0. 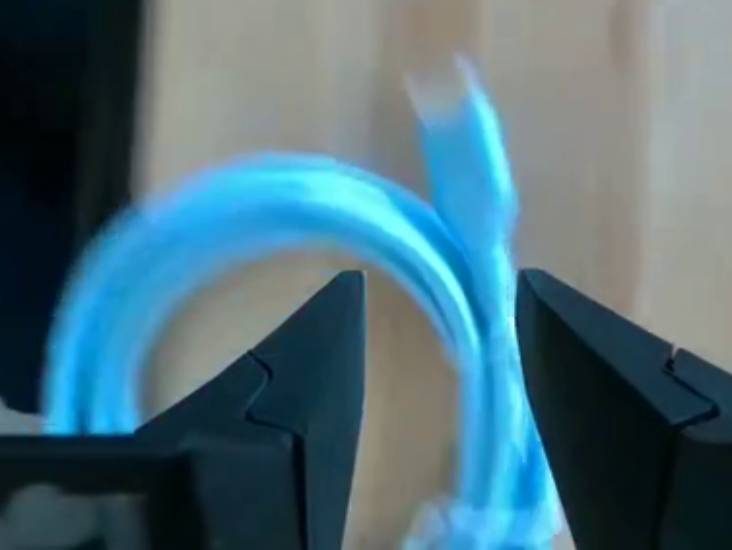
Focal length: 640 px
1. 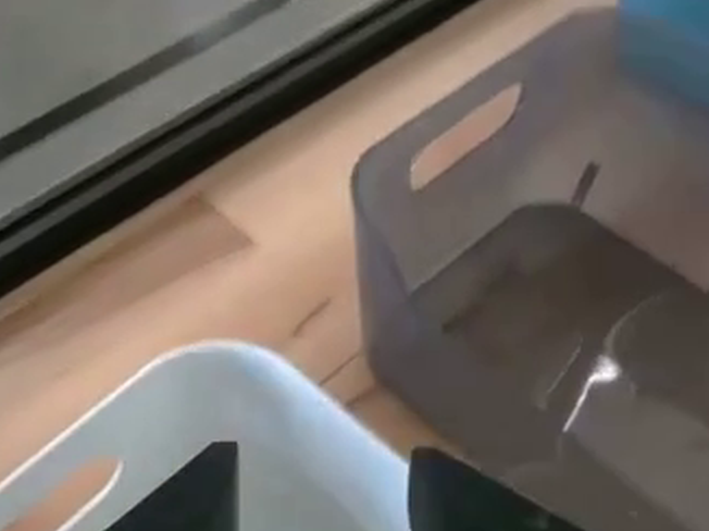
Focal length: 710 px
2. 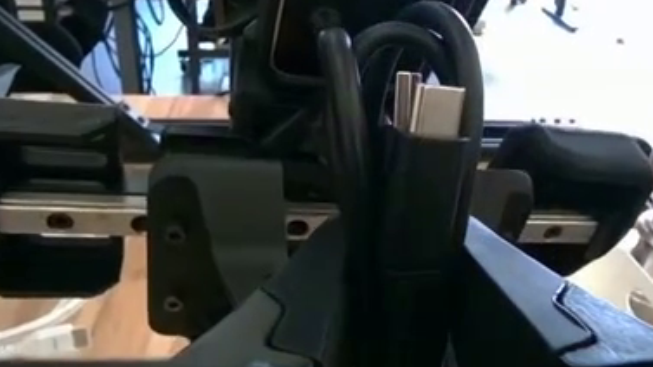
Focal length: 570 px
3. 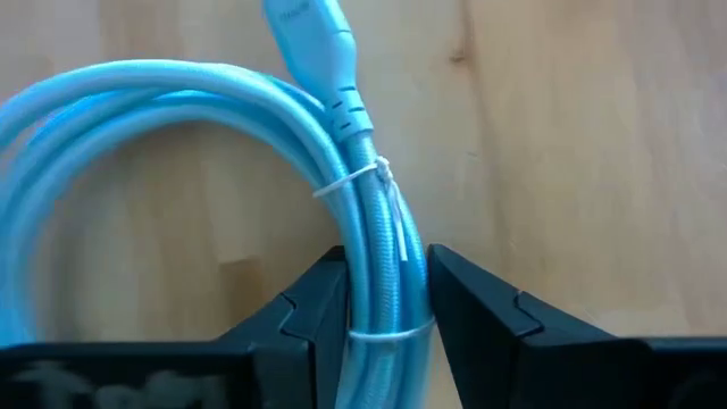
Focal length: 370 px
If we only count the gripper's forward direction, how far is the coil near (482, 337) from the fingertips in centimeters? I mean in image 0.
3.2 cm
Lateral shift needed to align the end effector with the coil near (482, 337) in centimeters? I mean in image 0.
Right: 1.0 cm
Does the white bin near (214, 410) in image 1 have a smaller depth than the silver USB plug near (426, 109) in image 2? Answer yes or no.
No
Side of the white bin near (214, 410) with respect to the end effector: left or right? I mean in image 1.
Left
